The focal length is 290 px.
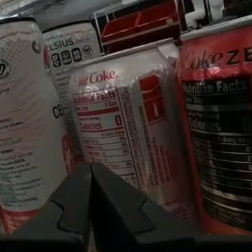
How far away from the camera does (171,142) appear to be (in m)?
0.16

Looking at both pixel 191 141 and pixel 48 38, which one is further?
pixel 48 38

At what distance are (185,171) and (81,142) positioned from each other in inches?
2.42

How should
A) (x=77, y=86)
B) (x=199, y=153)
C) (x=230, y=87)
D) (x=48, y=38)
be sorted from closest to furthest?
(x=230, y=87), (x=199, y=153), (x=77, y=86), (x=48, y=38)

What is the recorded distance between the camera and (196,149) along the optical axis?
5.61 inches

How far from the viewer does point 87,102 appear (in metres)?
0.16

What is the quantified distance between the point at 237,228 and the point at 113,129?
0.07m

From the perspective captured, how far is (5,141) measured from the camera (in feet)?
0.52

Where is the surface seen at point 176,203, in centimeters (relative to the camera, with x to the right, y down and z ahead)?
(2.7, 4.2, 16.8)

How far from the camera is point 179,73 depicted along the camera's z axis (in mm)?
139

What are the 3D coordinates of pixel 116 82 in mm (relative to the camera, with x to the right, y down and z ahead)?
(-5, -22, 150)

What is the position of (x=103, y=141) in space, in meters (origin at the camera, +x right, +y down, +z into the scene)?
(-0.012, 0.008, 0.161)

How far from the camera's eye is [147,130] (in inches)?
6.08

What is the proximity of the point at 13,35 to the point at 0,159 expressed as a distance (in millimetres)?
71

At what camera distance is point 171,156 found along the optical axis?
0.16 m

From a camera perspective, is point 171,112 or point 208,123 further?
point 171,112

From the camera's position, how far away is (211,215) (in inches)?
5.87

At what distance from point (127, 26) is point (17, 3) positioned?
6.270 feet

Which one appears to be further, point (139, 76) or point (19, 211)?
point (19, 211)

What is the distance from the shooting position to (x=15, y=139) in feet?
0.52

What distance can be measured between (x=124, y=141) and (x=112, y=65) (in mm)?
40

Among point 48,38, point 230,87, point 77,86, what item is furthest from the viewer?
point 48,38

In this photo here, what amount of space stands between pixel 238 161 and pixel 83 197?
0.257 feet
